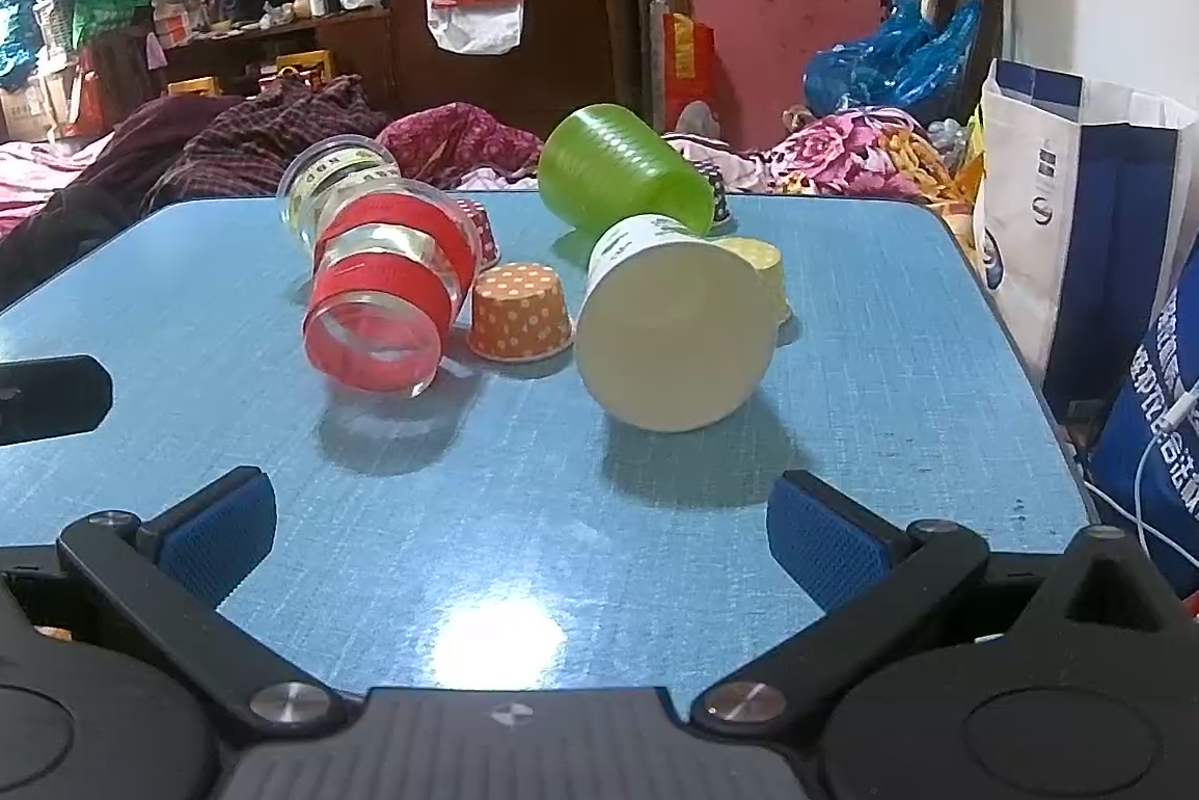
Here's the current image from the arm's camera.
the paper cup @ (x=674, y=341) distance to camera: 25.7 cm
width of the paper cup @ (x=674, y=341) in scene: 6.8 cm
